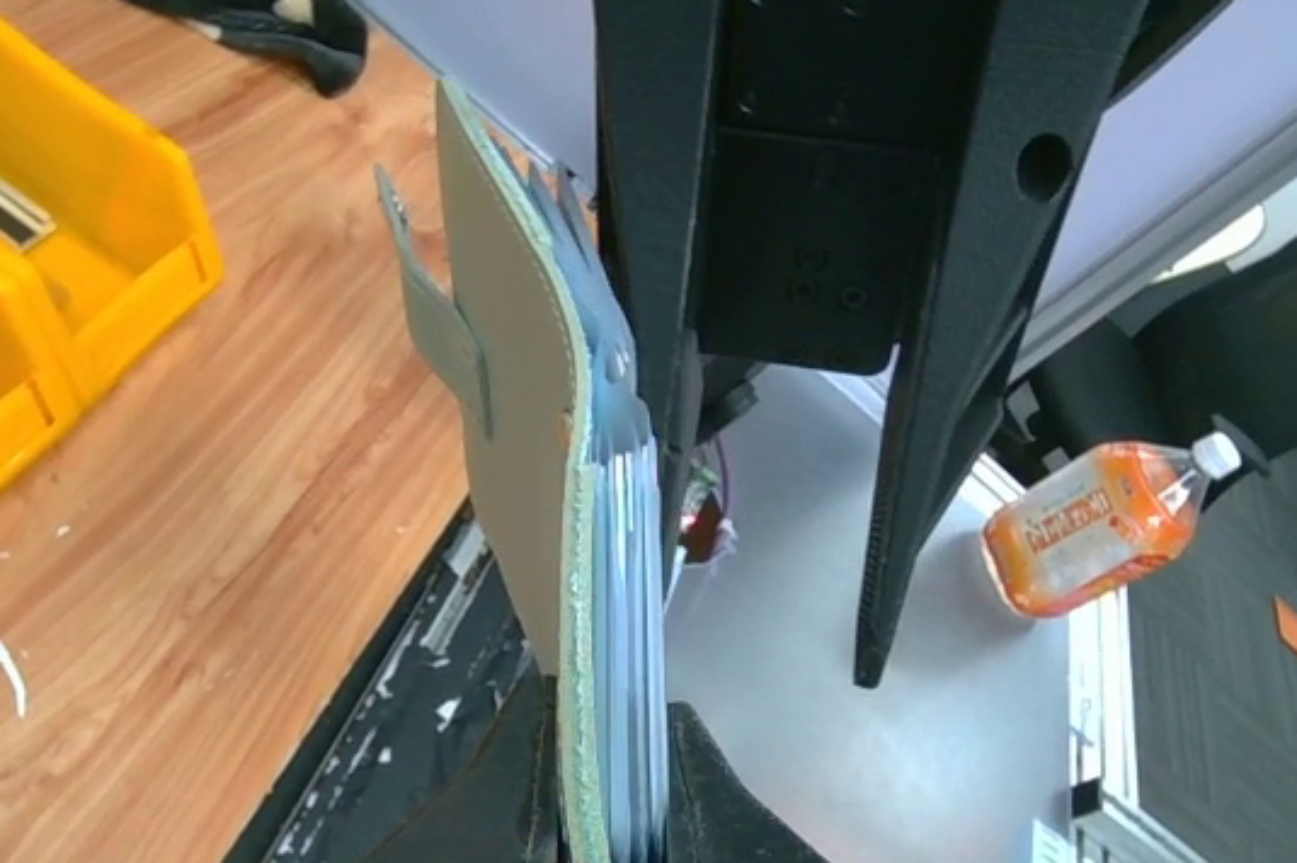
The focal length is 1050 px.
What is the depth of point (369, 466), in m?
0.565
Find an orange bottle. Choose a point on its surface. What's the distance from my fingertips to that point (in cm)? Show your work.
Where the fingertips would meet: pixel (619, 706), depth ≈ 14.9 cm
Orange bottle: pixel (1101, 522), depth ≈ 80.8 cm
Forward = object depth − fingertip depth = 80.8 − 14.9 = 65.9 cm
Right of the fingertips ≈ 37.0 cm
Down from the fingertips ≈ -6.0 cm
Straight-line distance = √(forward² + right² + down²) = √(65.9² + 37.0² + (-6.0)²) = 75.8 cm
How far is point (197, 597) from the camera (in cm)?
47.4
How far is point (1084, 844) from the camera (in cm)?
79.5
